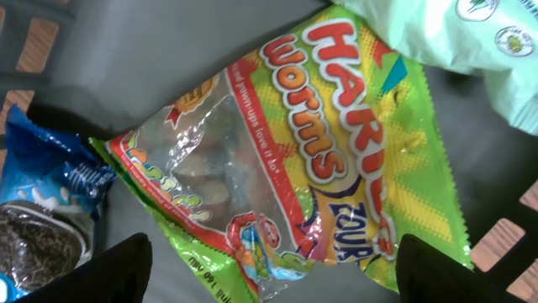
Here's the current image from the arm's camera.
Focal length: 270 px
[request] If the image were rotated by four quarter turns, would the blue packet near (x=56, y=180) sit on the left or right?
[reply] Left
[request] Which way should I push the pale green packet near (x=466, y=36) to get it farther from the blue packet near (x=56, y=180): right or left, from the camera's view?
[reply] Right
